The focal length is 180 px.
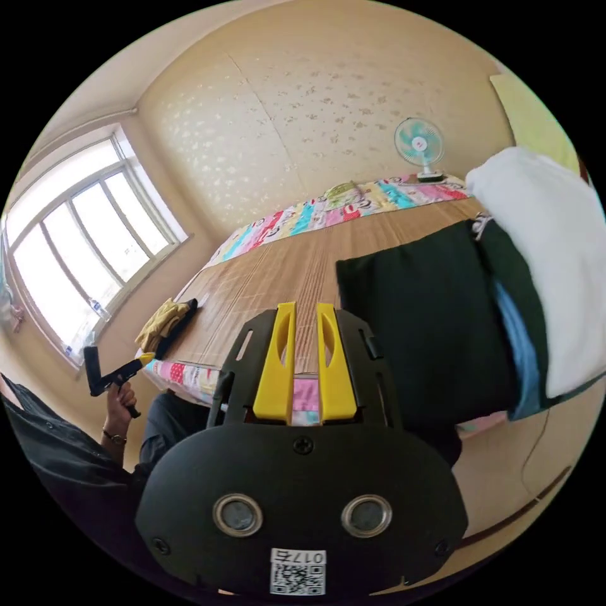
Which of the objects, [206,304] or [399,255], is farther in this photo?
[206,304]

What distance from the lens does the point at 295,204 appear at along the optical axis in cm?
164.7

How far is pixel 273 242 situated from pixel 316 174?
3.096ft

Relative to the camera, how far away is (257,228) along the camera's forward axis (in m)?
1.564

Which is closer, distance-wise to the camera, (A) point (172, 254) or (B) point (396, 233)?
(B) point (396, 233)

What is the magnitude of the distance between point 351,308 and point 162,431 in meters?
0.645

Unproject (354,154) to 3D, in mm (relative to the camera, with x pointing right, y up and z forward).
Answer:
(465, 1371, 1168)

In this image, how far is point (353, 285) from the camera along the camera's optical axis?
0.315 m

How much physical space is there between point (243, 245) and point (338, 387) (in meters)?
1.532

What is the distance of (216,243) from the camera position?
83.10 inches

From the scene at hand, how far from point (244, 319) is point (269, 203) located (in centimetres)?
159.6

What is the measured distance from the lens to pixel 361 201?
1046mm

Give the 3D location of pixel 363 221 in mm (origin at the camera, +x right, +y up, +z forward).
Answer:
(315, 456, 811)

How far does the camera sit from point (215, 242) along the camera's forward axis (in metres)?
2.110

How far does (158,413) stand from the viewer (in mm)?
420

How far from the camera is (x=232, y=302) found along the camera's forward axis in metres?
0.751

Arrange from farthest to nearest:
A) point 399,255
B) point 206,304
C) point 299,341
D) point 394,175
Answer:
point 394,175, point 206,304, point 299,341, point 399,255

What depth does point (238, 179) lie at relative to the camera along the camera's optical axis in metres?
1.528

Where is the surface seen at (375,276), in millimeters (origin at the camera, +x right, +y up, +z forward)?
(135, 61, 303)

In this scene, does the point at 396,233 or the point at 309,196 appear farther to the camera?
the point at 309,196

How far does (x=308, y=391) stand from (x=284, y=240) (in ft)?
2.986

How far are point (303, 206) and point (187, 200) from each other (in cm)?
159.8

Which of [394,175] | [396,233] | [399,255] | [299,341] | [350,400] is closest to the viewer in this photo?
[350,400]
